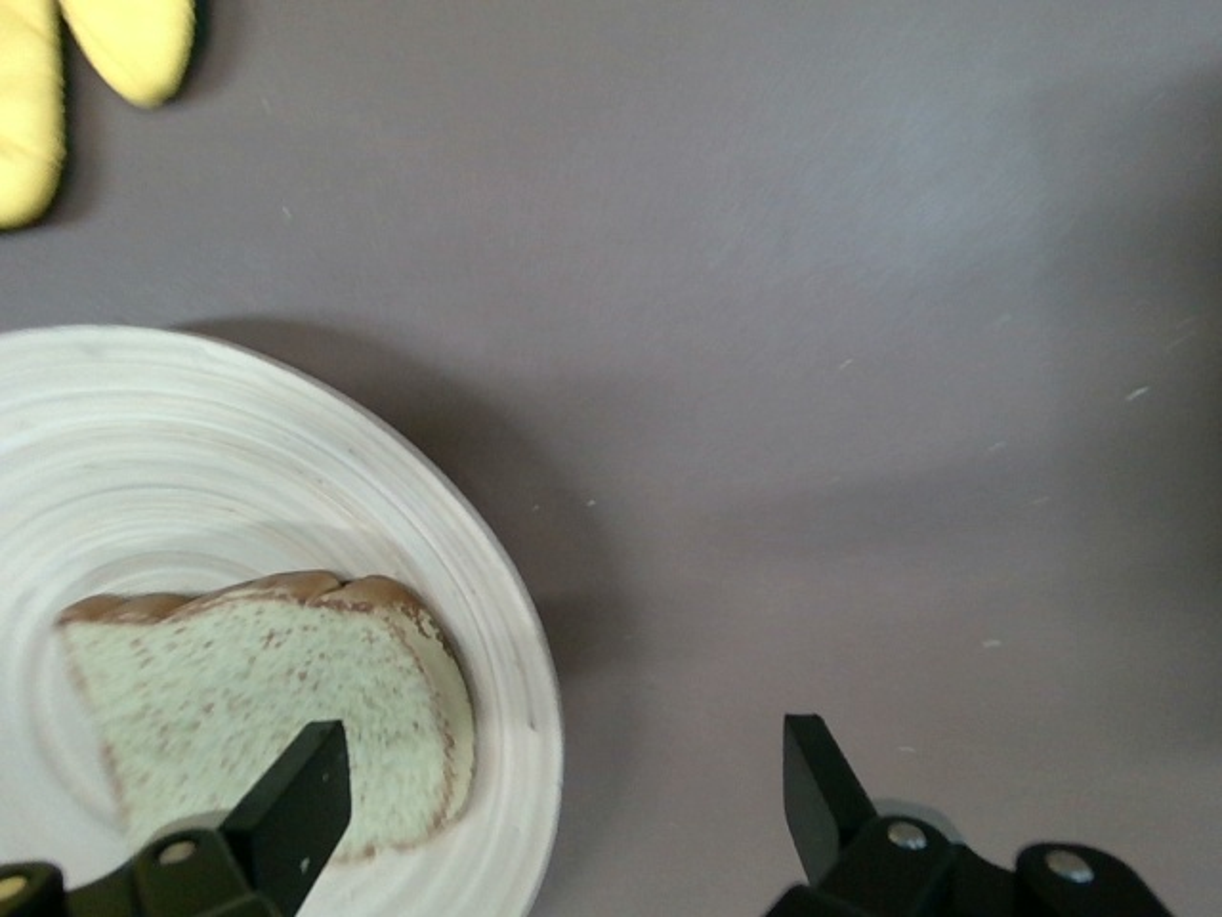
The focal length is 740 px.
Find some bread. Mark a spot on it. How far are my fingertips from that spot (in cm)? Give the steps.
Where the fingertips would meet: at (567, 730), depth: about 16.4 cm
Bread: at (247, 705), depth: about 26.0 cm
Ahead = object depth - fingertip depth = 26.0 - 16.4 = 9.6 cm
Right of the fingertips: about -12.0 cm
Down from the fingertips: about 2.7 cm
Total distance = sqrt(ahead^2 + right^2 + down^2) = sqrt(9.6^2 + (-12.0)^2 + 2.7^2) = 15.6 cm
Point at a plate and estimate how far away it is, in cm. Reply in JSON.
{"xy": [189, 440], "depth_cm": 24.8}
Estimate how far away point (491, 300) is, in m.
0.267
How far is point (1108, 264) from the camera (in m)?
0.261
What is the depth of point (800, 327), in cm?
26.7
